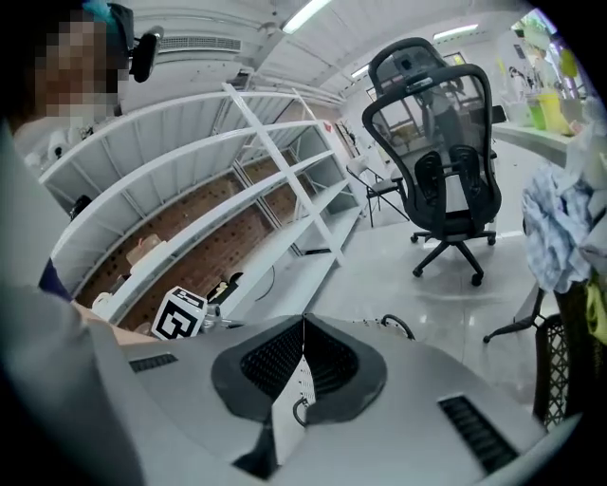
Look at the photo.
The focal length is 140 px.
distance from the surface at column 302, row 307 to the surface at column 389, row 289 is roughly 629 millimeters
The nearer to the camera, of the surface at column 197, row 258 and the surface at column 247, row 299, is the surface at column 197, row 258.
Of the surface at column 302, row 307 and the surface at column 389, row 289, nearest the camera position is the surface at column 389, row 289.
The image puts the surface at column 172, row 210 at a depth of 951 millimeters.
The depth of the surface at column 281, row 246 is 963 millimeters.
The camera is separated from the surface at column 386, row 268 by 1029 millimeters.
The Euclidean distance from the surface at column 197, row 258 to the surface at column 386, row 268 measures 1571 millimeters.
